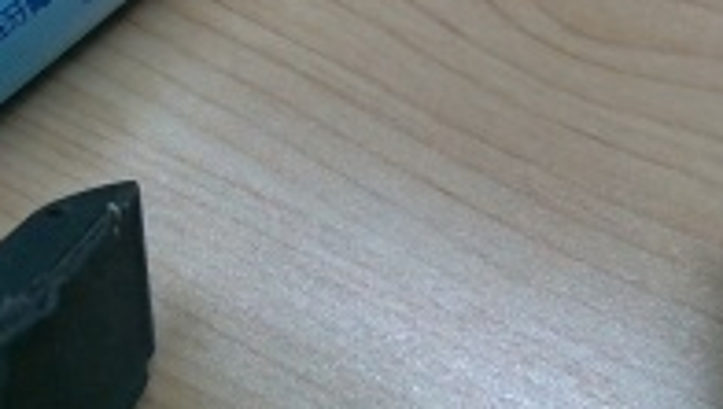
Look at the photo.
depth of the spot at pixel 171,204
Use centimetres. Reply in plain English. 11.6 cm.
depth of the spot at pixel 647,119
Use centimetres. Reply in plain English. 11.8 cm.
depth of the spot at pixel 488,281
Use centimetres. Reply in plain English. 10.8 cm.
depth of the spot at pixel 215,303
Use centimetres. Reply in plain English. 10.9 cm.
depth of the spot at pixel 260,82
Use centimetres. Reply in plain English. 12.4 cm.
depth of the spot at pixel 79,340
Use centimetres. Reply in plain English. 7.4 cm.
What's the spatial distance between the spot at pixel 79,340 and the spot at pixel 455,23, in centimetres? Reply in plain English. Estimated: 7.9 cm.
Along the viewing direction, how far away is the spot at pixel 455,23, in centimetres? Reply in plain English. Looks like 12.8 cm.
